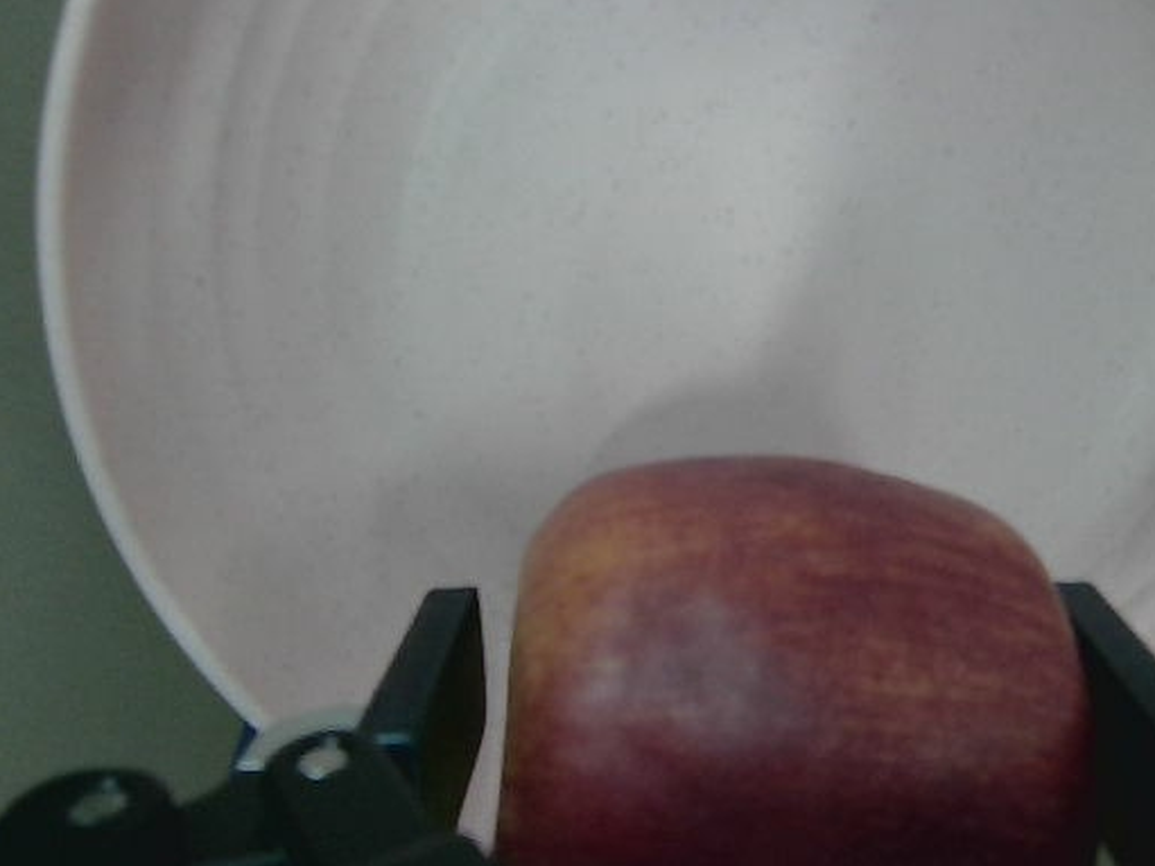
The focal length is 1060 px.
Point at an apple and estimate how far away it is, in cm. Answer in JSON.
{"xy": [801, 699], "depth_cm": 11.1}
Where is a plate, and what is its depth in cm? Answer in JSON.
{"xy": [484, 172], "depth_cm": 14.9}
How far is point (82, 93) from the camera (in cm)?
12.0
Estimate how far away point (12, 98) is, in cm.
14.4
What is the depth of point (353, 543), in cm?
15.8
